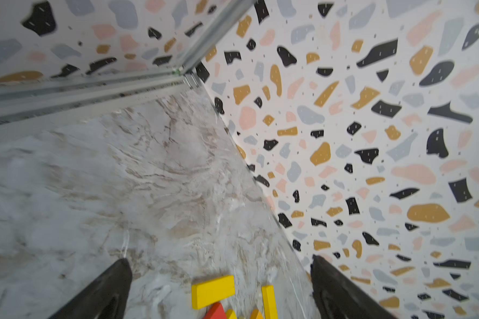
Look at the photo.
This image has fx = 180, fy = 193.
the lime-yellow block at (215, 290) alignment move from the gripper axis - Left 0.008 metres / down 0.226 metres.
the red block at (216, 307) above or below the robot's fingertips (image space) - Below.
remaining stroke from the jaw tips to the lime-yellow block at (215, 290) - 0.120 metres.
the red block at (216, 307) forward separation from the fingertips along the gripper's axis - 0.106 metres.
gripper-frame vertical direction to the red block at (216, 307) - Down.
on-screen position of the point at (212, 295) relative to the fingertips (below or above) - Below.
